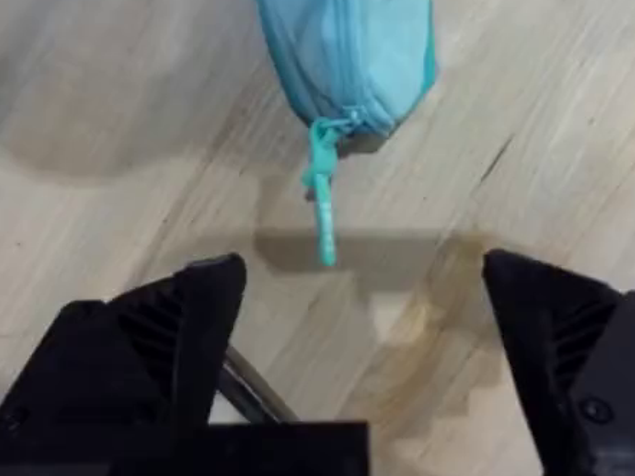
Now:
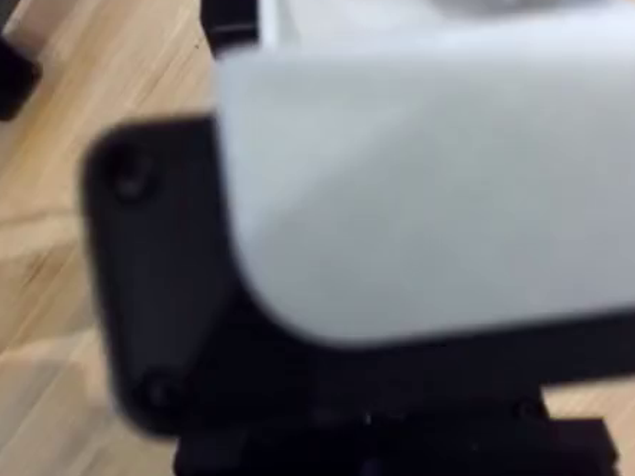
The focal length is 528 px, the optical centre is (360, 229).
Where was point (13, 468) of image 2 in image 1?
out of view
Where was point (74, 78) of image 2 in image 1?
out of view
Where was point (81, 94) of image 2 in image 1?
out of view
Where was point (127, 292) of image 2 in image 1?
moved
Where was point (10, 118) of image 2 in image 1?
out of view
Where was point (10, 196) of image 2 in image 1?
out of view
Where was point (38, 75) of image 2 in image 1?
out of view
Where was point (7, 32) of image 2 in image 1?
out of view
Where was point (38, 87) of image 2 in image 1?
out of view
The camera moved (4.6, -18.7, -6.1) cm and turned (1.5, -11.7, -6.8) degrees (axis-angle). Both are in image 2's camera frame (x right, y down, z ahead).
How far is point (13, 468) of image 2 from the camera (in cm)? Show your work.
Same point in image 1: out of view, so can't triangulate
Depth ≈ 37.8 cm
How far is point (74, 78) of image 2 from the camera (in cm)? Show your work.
Same point in image 1: out of view, so can't triangulate
Depth ≈ 35.1 cm
